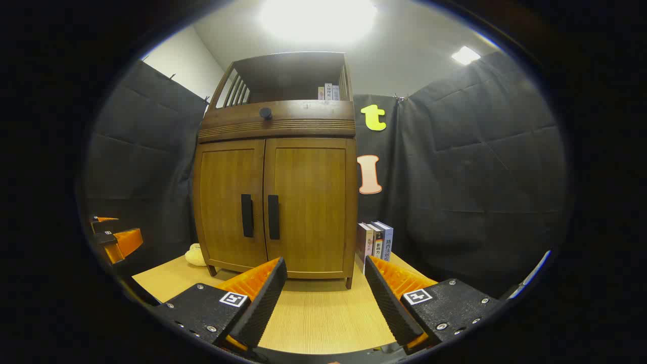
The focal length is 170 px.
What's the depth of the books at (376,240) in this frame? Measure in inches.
23in.
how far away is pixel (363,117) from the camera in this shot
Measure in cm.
119cm.
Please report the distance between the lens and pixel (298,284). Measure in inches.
21in.
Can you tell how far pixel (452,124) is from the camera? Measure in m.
0.62m.
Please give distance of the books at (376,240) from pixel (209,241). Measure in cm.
64cm.
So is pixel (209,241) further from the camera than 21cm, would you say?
Yes.
